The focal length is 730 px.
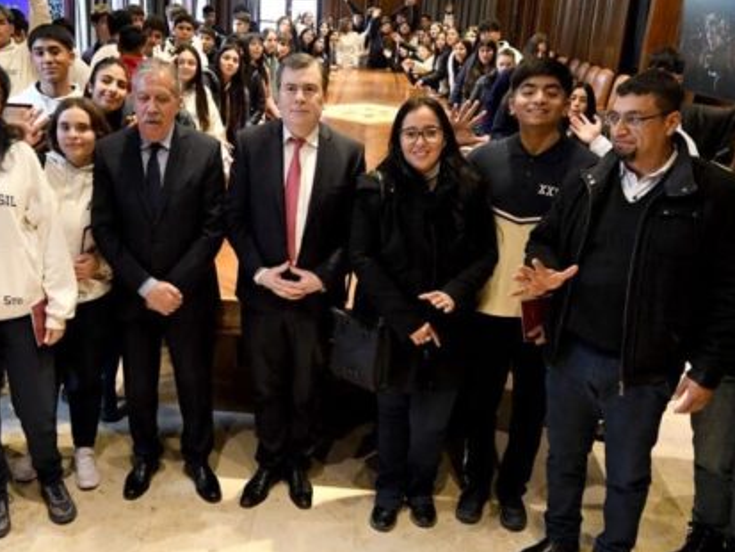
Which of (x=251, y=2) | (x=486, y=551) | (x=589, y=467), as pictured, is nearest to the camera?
(x=486, y=551)

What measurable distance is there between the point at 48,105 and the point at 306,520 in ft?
6.25

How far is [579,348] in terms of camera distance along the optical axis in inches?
86.9

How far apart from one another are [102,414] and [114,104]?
4.45 ft

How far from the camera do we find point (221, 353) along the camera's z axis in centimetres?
319

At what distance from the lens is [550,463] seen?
2.41 m

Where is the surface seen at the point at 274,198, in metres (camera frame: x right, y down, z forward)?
(-0.31, -0.26, 2.38)

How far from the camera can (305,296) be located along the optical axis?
7.92 feet

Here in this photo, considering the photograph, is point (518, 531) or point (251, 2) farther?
point (251, 2)

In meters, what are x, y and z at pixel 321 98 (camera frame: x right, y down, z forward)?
(-0.16, -0.58, 2.38)

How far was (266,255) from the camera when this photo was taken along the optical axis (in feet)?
7.94

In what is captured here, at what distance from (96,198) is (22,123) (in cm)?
40

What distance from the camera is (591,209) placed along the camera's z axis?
207 cm

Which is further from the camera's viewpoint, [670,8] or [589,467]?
[670,8]

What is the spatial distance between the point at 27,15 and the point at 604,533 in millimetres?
5157

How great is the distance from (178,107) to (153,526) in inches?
57.4

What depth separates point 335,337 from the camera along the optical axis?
245 cm

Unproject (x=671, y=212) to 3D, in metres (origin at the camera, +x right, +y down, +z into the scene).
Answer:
(0.78, -0.17, 1.96)

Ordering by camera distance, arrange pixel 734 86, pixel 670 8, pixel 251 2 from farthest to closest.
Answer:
pixel 251 2, pixel 670 8, pixel 734 86

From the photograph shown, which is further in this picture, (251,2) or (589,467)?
(251,2)

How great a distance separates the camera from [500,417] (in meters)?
3.42

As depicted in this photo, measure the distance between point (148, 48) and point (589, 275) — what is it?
3.49m

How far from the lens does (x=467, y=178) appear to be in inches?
88.4
